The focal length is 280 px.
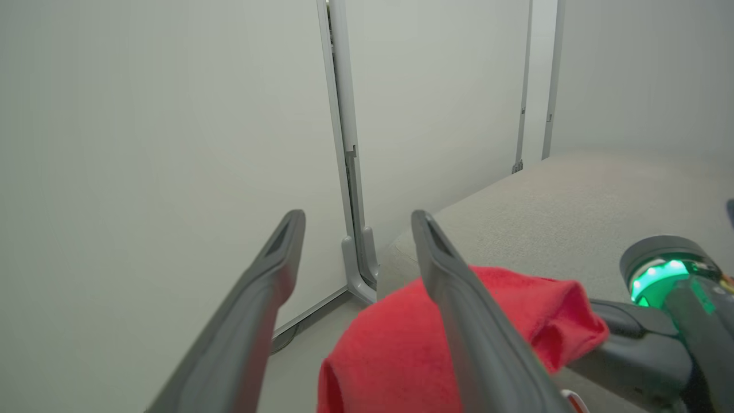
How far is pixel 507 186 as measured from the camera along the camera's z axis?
0.750 m

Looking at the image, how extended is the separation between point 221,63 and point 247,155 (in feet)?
0.595

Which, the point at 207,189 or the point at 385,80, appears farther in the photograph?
the point at 385,80

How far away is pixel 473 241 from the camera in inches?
20.47

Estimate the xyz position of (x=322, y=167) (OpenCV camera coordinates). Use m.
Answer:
(-0.116, -0.081, 0.725)

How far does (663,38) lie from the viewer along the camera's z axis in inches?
35.09

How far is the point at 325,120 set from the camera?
2.297 ft

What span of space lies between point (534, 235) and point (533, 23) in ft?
3.980

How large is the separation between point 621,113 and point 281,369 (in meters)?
1.488

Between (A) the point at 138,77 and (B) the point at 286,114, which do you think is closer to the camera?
(A) the point at 138,77

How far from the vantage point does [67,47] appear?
15.11 inches

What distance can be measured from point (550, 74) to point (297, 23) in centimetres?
119.5

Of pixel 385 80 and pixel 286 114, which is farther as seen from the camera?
pixel 385 80

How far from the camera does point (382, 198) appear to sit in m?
0.895

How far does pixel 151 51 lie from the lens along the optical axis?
0.452m

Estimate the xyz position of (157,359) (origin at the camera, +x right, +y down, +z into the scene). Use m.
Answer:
(-0.435, 0.335, 0.557)

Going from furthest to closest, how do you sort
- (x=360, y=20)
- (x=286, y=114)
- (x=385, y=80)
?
1. (x=385, y=80)
2. (x=360, y=20)
3. (x=286, y=114)

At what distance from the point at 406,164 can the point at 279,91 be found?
0.471m

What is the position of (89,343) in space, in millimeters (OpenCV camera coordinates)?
(-503, 263, 474)

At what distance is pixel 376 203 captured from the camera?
0.884m

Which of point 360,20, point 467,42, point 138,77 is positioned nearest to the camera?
point 138,77

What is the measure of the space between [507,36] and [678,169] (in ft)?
2.564

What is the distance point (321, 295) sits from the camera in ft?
2.683
